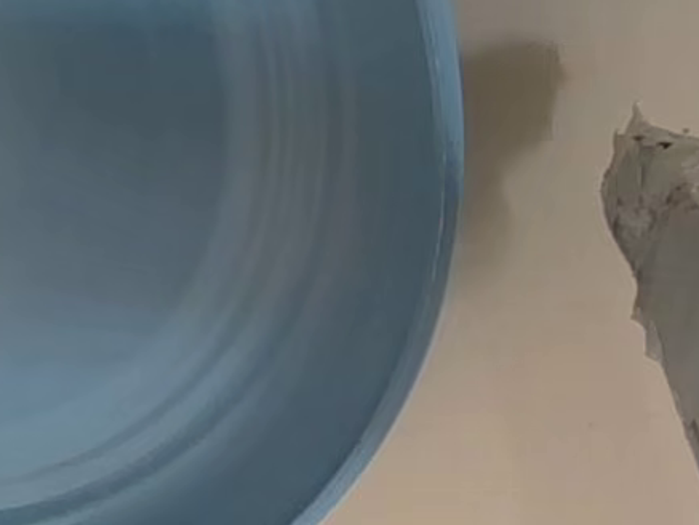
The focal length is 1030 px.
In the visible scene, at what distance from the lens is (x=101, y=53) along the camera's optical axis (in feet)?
0.467

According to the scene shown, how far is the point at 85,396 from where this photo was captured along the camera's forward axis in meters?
0.158

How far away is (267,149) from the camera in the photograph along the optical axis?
14.7cm

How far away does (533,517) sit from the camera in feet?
0.560

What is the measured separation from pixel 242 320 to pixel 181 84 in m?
0.037

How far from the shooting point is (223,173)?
0.498ft

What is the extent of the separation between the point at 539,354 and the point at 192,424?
0.051 metres

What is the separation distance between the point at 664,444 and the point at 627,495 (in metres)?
0.011

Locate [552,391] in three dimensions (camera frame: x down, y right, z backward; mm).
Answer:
(18, 28, -157)

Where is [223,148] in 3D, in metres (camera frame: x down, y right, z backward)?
(-0.017, -0.019, -0.150)

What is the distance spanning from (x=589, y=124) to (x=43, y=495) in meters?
0.097

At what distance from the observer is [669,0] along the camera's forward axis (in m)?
0.127

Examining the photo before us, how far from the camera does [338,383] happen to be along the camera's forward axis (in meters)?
0.142

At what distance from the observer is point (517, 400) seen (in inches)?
6.24

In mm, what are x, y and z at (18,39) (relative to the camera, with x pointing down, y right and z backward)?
(-32, -47, -141)

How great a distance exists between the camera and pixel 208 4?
0.449ft
